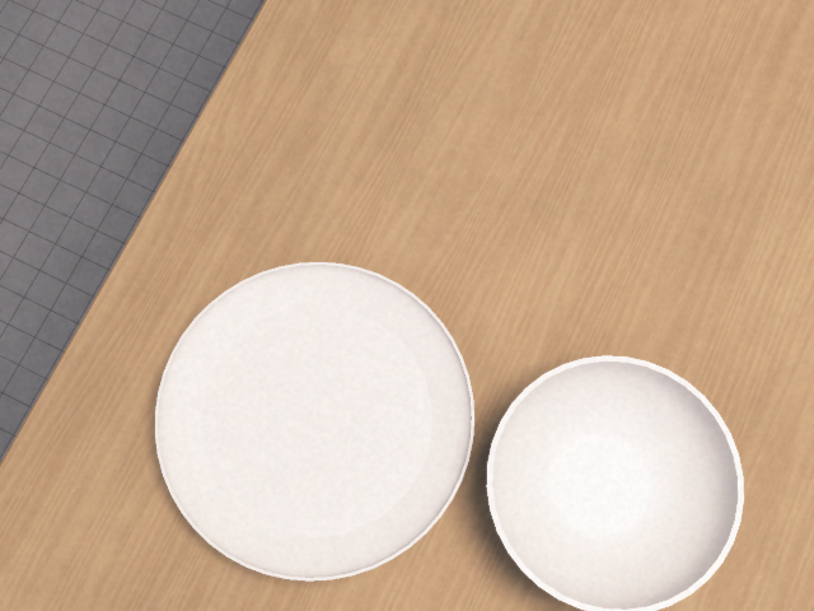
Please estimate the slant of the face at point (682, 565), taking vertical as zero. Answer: 33°
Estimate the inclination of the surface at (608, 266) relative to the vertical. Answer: 90°
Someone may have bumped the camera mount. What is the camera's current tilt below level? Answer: 76°
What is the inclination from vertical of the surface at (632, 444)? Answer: 86°
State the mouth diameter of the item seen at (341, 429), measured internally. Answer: 7.1 inches
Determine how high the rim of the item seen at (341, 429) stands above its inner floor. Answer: 0.5 inches
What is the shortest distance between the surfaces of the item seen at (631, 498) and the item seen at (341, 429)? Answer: 0.7 inches
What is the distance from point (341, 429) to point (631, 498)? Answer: 6.7 inches
